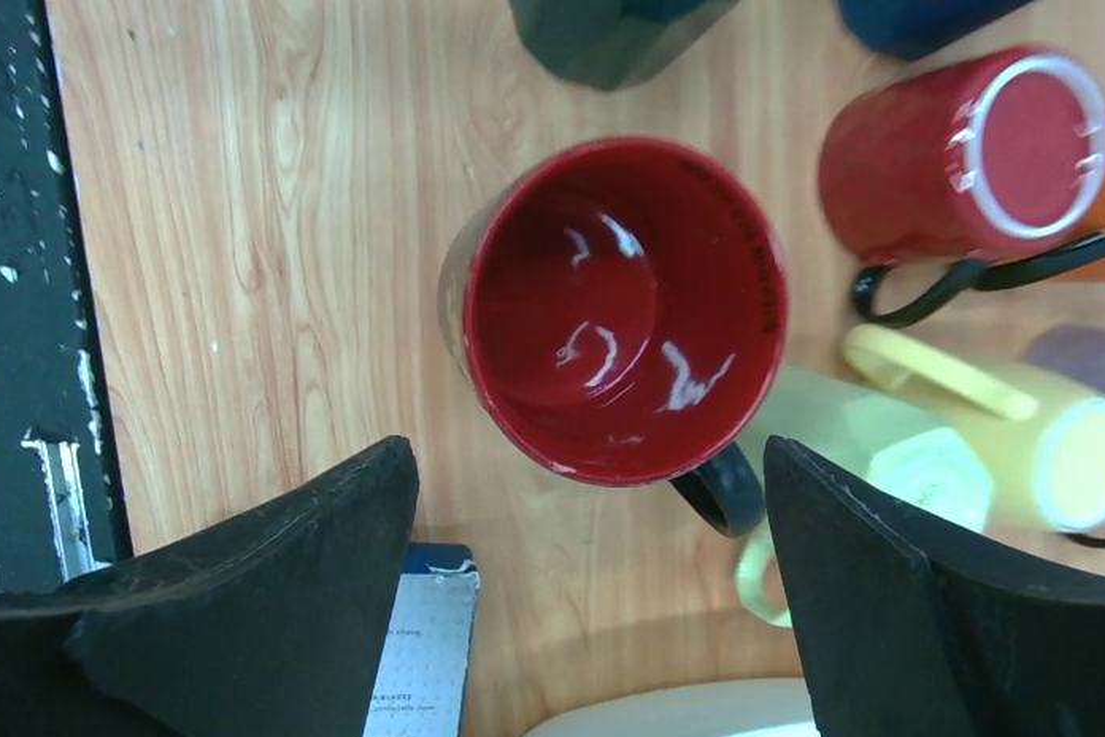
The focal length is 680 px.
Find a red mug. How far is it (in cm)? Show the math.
Location: (969, 150)
Edges: (934, 70), (998, 259)
Size in the image = √((998 - 934)² + (259 - 70)²) = 200 px
Physical size ≈ 8.3 cm
Distance = focal length · physical size / size in the image = 680 · 8.3 / 200 = 28.2 cm
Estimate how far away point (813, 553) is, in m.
0.120
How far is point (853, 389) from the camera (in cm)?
27.6
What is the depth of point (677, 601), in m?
0.347
